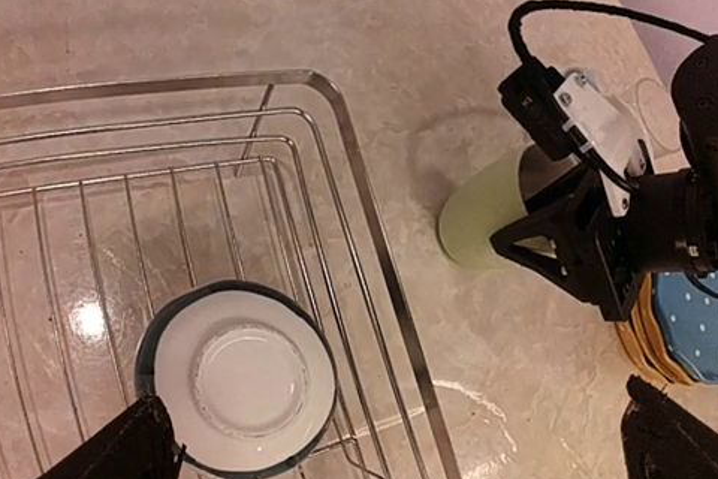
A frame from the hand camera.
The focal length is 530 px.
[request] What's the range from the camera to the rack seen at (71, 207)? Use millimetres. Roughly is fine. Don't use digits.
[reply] Two hundred ninety-five millimetres
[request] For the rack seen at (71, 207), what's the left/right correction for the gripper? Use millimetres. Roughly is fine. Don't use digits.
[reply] Left two hundred four millimetres
